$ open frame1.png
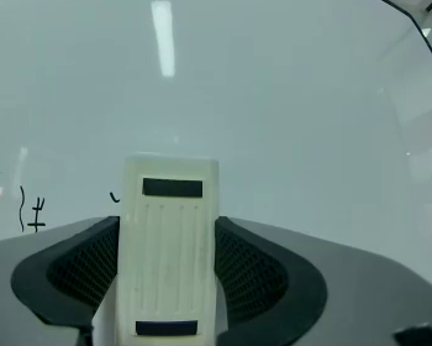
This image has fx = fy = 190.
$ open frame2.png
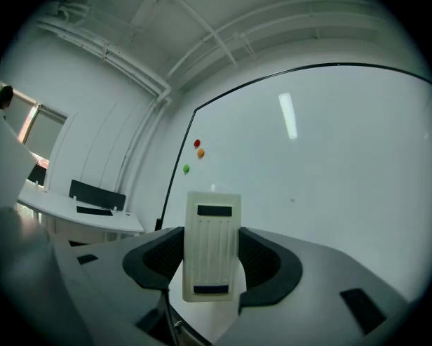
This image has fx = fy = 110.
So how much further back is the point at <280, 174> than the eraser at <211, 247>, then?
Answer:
About 8.8 centimetres.
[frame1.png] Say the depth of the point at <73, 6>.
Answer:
Around 11.7 centimetres.
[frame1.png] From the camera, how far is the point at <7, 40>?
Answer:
About 9.5 centimetres.
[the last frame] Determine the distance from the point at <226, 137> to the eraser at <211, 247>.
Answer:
I'd say 27.5 centimetres.
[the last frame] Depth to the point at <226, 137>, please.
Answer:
Its depth is about 29.9 centimetres.
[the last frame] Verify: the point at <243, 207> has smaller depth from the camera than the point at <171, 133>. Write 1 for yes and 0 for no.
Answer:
1
